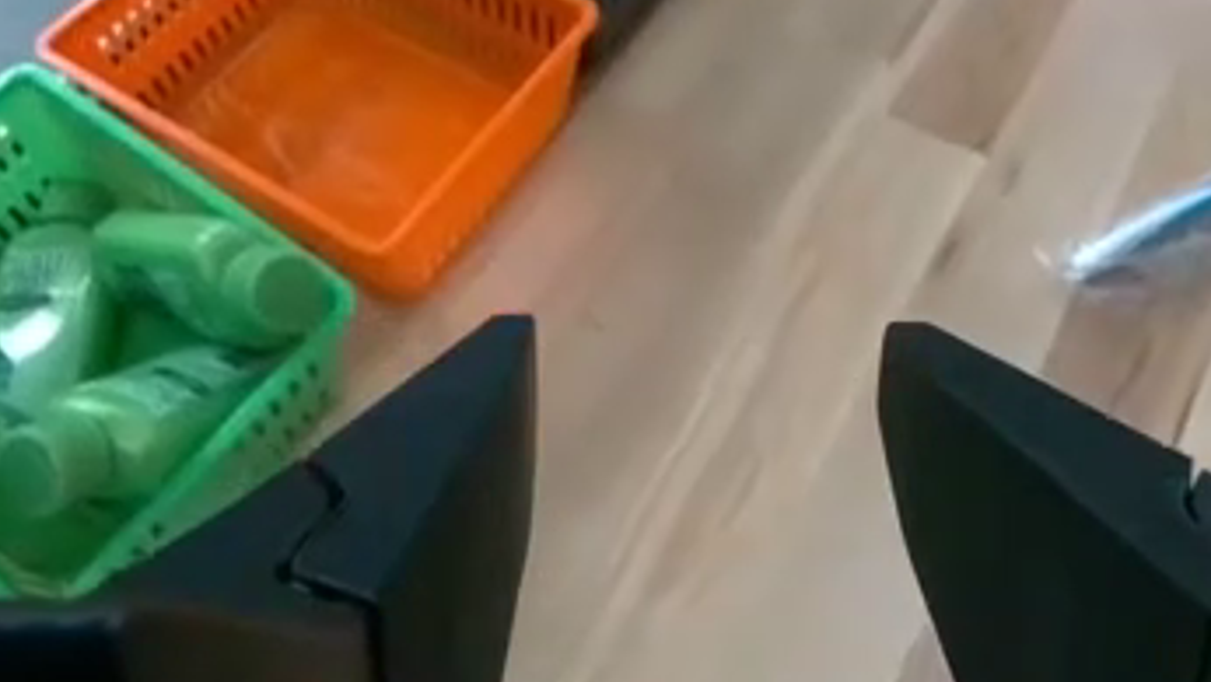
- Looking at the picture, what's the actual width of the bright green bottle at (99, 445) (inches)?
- Roughly 1.2 inches.
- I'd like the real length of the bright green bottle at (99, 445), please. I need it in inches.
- Roughly 2.4 inches.
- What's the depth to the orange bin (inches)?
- Roughly 17.1 inches.
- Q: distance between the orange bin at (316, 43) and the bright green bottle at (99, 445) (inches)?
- Roughly 7.9 inches.
